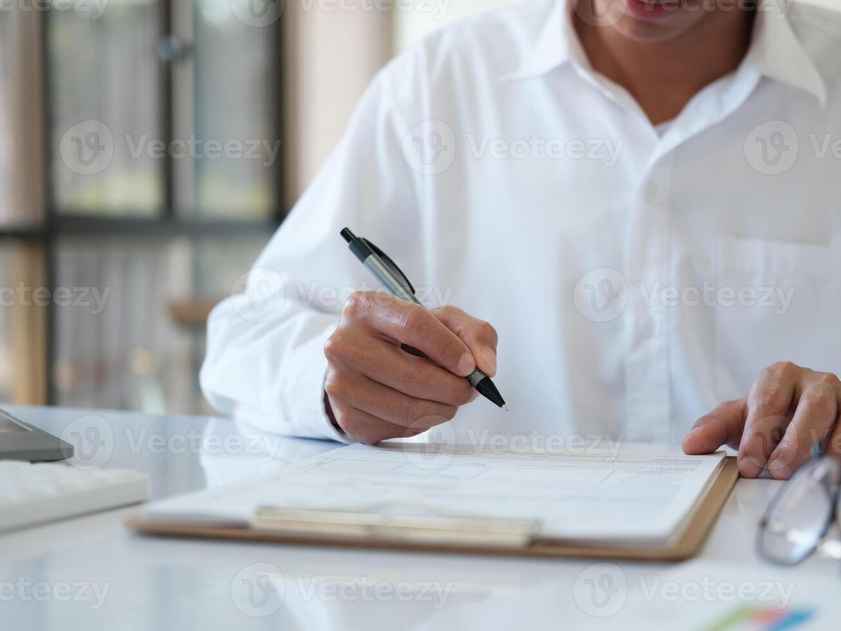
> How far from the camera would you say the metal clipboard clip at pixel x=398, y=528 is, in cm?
56.2
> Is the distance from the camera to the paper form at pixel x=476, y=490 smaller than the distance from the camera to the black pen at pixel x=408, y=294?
Yes
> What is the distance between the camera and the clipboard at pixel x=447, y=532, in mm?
559
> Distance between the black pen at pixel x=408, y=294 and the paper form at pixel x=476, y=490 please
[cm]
21.2
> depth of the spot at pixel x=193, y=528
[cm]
58.0
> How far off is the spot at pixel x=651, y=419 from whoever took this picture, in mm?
983
